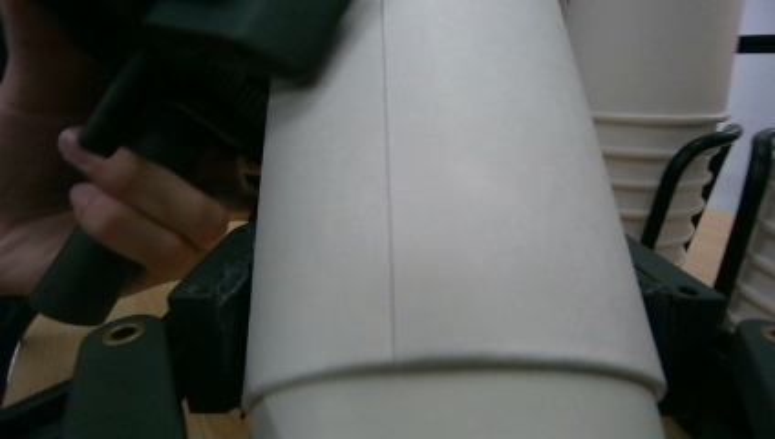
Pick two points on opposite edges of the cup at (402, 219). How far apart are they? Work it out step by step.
True size ~ 5.7 cm
Edges: (260, 219), (618, 219)
Size in the image = 618 - 260 = 358 px
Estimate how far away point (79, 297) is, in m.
0.128
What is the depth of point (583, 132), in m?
0.065
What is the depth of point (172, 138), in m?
0.133
